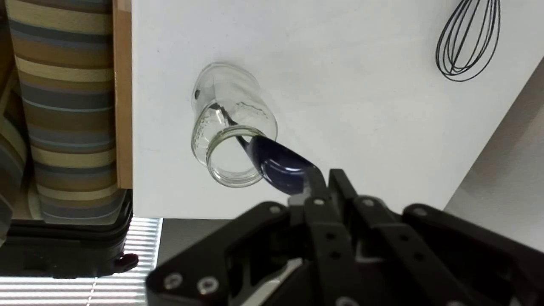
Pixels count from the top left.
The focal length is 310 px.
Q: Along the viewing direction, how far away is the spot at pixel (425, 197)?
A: about 626 mm
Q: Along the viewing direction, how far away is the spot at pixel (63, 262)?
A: about 790 mm
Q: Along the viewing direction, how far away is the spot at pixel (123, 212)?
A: about 804 mm
